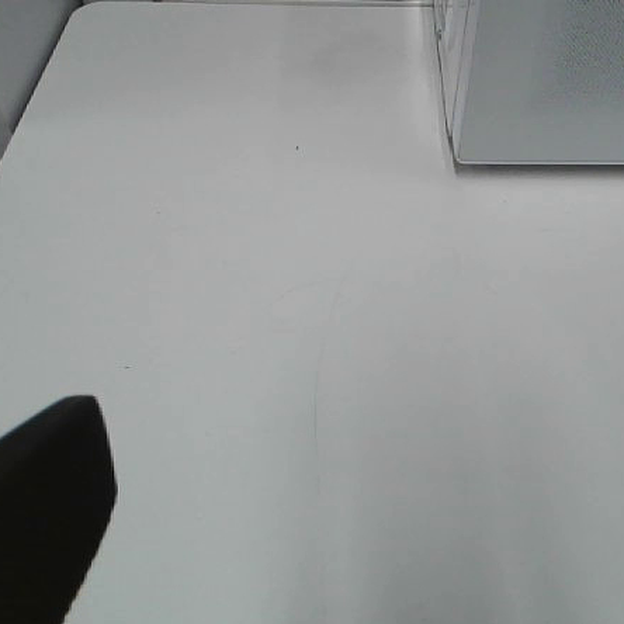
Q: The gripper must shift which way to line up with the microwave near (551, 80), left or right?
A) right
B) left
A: A
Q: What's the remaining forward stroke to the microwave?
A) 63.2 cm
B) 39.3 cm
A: B
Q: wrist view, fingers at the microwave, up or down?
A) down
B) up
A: B
